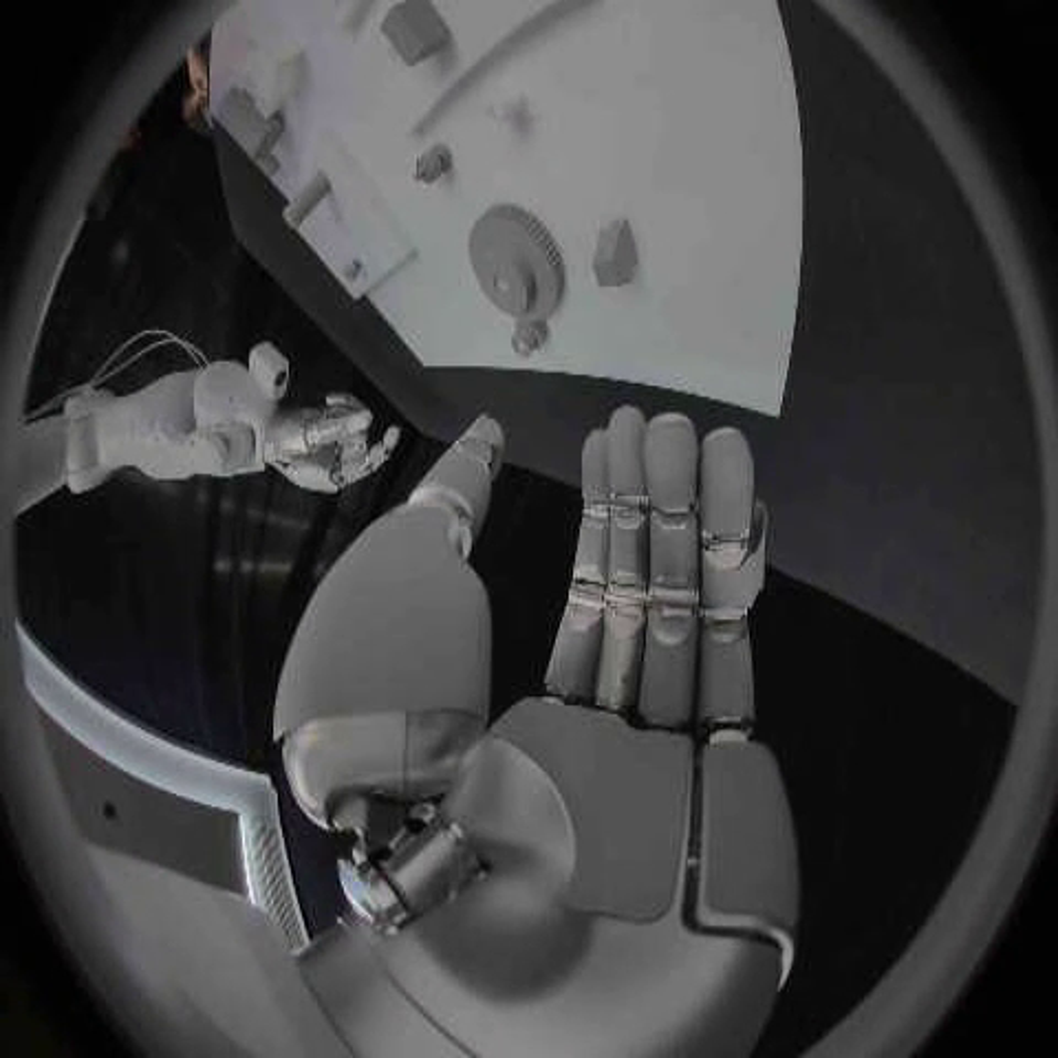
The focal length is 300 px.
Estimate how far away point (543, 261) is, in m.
0.128
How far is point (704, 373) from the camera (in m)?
0.139
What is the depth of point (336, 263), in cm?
20.8
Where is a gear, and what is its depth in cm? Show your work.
Location: (516, 263)
Opposite edges: (490, 209), (544, 317)
Apparent span = √((544 − 490)² + (317 − 209)²) = 121 px
Actual span ≈ 5.7 cm
Depth = focal length × actual span / apparent span = 300 × 5.7 / 121 = 14.1 cm
